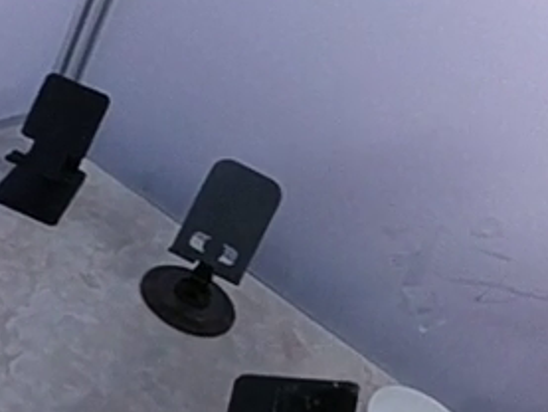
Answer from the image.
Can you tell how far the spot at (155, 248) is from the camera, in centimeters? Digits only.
70.6
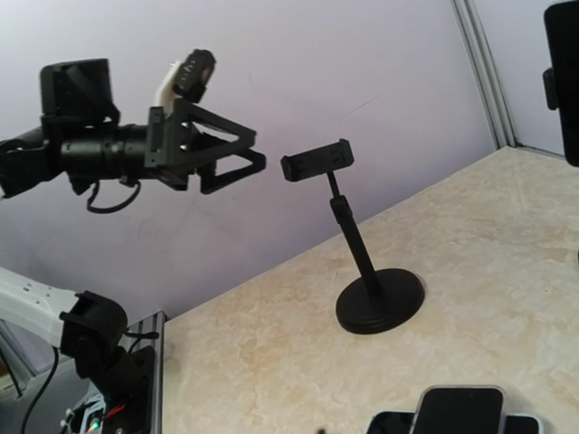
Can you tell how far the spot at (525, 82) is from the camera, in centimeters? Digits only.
73.6
